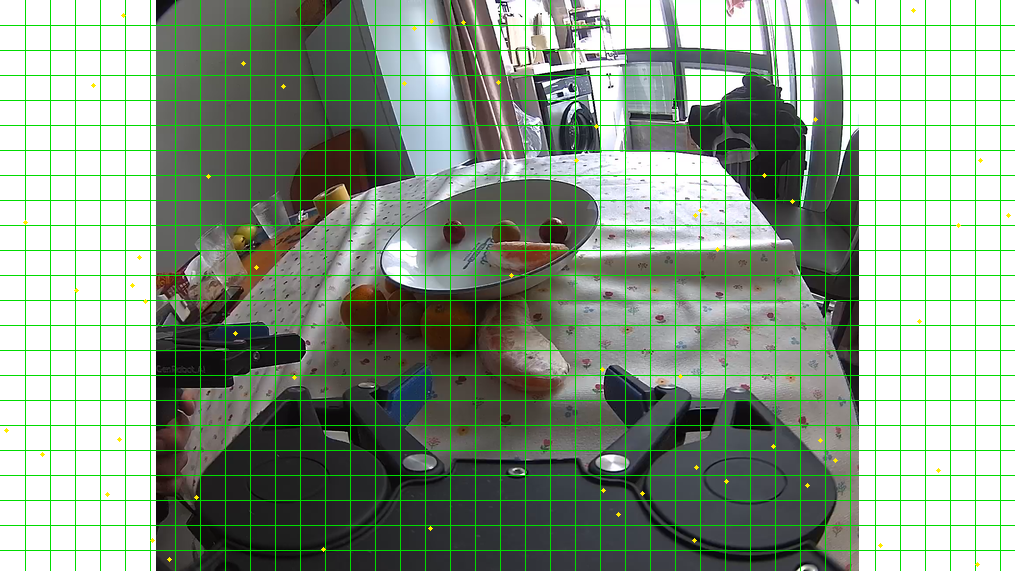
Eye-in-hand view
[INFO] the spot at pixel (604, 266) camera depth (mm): 268
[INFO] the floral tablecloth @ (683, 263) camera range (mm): 243
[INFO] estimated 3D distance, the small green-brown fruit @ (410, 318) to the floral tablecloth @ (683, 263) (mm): 223
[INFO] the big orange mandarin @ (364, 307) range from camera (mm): 249
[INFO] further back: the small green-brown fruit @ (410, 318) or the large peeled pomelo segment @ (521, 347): small green-brown fruit
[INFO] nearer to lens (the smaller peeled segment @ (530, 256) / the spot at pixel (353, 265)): smaller peeled segment @ (530, 256)
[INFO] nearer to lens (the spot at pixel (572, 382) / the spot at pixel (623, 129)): spot at pixel (572, 382)
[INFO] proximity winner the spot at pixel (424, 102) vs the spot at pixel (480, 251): spot at pixel (480, 251)
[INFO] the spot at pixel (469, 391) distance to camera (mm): 199
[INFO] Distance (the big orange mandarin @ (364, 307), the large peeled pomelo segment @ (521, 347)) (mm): 139
